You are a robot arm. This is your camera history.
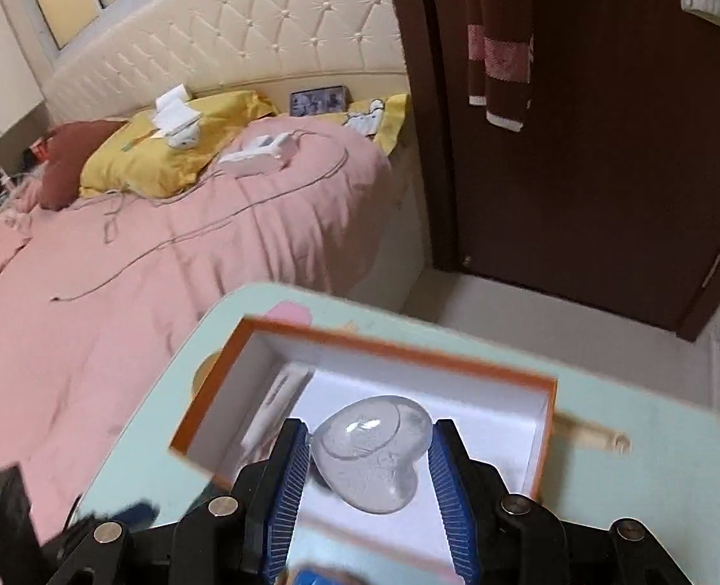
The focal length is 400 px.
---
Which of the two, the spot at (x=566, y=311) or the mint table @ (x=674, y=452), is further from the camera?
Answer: the spot at (x=566, y=311)
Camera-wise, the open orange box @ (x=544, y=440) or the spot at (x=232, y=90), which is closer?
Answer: the open orange box @ (x=544, y=440)
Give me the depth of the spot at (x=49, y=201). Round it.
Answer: about 43 in
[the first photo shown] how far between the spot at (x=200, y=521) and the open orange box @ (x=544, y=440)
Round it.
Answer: about 8 in
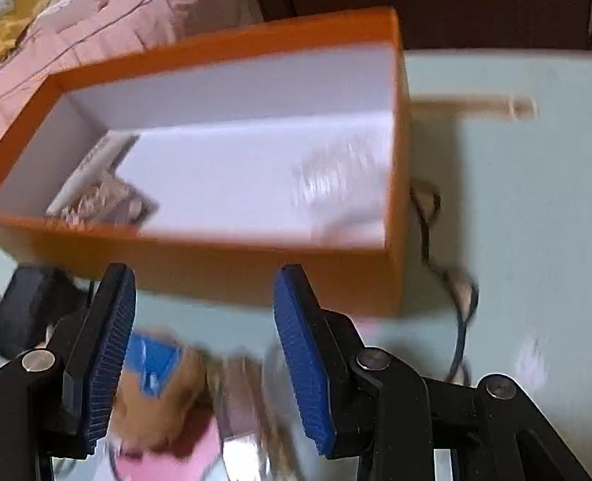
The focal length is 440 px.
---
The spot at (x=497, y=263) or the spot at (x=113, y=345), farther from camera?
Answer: the spot at (x=497, y=263)
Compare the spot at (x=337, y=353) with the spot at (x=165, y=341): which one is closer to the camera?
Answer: the spot at (x=337, y=353)
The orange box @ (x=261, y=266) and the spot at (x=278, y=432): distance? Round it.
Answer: about 3 in
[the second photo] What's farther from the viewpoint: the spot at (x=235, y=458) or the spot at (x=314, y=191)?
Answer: the spot at (x=314, y=191)
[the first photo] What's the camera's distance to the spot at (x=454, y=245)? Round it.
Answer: about 41 in
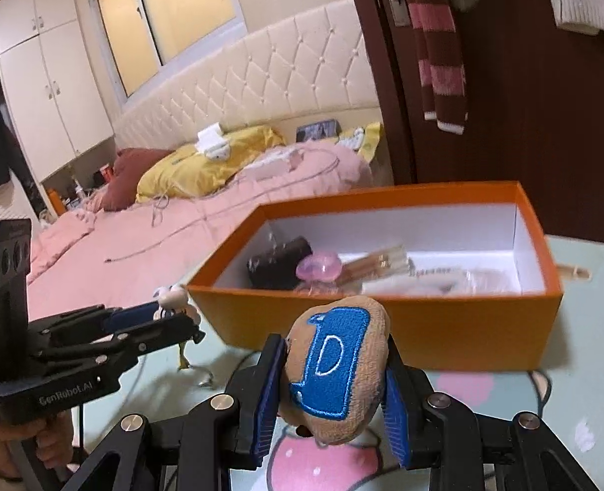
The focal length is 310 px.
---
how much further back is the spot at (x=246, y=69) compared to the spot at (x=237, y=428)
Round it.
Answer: about 35 in
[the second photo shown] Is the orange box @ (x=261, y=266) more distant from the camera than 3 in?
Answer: yep
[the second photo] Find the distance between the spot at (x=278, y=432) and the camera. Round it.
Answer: about 7 in
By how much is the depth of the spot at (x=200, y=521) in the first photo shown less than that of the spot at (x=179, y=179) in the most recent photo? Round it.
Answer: 36 in
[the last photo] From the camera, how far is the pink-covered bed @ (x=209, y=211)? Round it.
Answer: about 32 in
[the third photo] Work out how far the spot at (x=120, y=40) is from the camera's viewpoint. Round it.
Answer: about 50 in
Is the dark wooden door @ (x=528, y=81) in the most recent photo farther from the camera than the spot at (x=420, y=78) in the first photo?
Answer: nope
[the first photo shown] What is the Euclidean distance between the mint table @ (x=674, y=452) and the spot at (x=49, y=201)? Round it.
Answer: about 68 in
